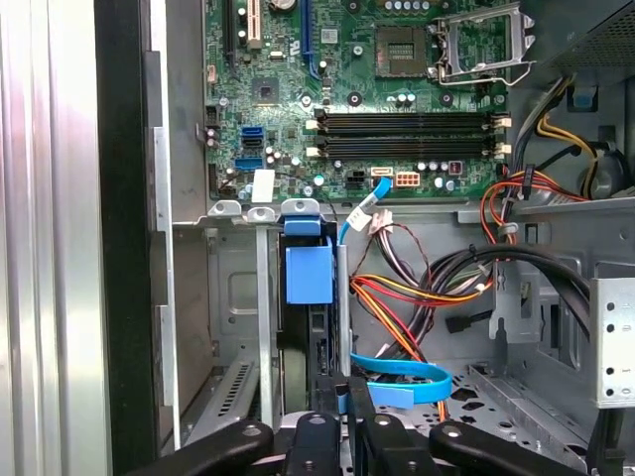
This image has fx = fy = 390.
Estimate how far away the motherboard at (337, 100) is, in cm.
31.5
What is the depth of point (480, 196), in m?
0.323
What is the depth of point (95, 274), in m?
0.335
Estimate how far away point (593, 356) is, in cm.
18.1
